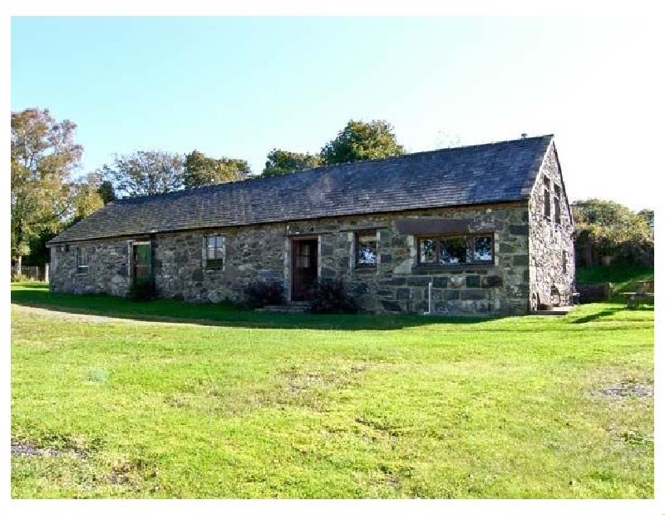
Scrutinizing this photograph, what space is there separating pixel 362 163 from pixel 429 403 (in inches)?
592

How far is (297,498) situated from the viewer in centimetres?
427

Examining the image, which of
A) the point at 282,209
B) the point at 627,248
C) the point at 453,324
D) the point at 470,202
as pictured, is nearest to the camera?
the point at 453,324

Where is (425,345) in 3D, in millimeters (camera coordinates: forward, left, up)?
(9508, -1489, -1416)

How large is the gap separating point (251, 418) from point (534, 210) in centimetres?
1191

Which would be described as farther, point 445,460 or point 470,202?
point 470,202

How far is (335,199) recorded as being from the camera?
18312mm

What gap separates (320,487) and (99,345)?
249 inches

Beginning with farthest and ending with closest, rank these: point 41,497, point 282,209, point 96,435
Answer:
1. point 282,209
2. point 96,435
3. point 41,497

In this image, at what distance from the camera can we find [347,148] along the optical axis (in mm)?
37688

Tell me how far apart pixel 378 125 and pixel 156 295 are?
73.0 ft

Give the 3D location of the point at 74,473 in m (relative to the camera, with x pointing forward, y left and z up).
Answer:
(4.59, 2.00, -1.68)

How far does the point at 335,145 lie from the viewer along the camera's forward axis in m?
38.4

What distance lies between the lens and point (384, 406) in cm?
603

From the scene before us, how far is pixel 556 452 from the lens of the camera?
4957 millimetres

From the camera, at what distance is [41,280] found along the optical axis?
39750 mm

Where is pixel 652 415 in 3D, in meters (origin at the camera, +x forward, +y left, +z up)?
(5.71, -3.09, -1.52)

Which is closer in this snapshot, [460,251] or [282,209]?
[460,251]

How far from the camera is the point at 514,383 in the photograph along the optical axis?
6809 mm

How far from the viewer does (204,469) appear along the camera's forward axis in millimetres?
4633

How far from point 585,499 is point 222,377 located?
4316mm

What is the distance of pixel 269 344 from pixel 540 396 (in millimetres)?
4533

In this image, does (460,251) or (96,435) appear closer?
(96,435)
